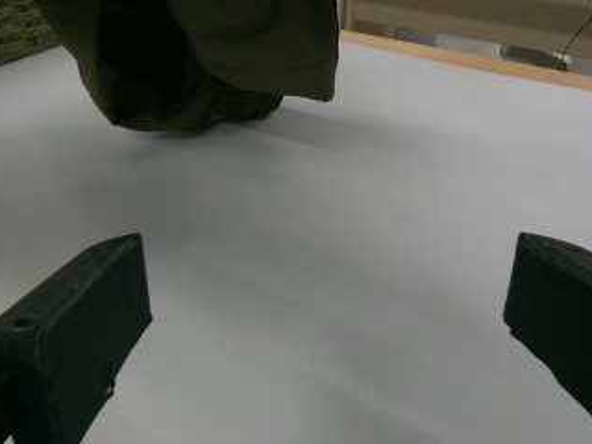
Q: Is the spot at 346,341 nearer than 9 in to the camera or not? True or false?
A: true
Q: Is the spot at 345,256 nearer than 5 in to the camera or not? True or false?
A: false
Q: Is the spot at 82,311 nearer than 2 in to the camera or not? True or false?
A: false
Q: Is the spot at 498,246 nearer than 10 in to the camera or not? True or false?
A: true
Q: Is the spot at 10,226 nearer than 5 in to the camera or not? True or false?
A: false
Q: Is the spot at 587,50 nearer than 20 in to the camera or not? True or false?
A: false
